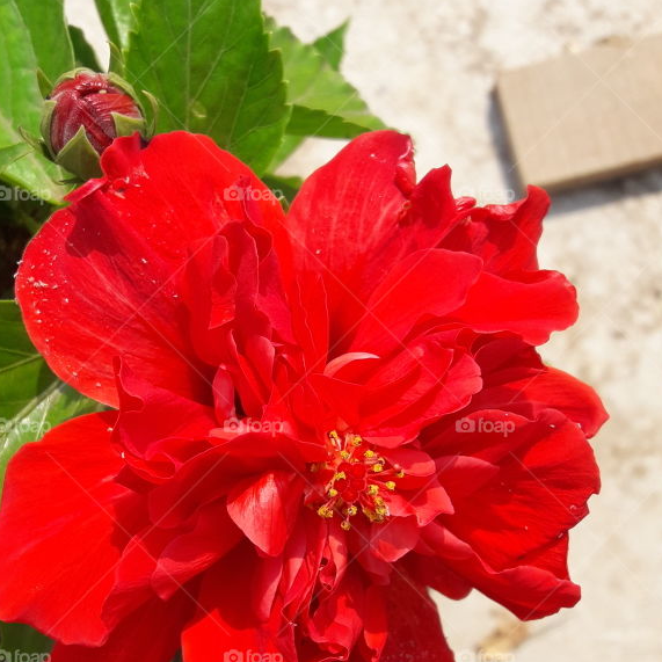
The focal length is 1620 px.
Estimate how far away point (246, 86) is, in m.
0.316
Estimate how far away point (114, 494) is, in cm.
27.7
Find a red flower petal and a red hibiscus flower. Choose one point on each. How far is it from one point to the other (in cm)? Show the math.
Red flower petal: at (133, 262), depth ≈ 28.0 cm
Red hibiscus flower: at (284, 446), depth ≈ 27.2 cm
Gap across the image ≈ 4.1 cm
Depth gap = 28.0 - 27.2 = 0.8 cm
Straight-line distance = sqrt(gap across the image^2 + depth gap^2) = sqrt(4.1^2 + 0.8^2) = 4.2 cm
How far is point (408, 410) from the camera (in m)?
0.271
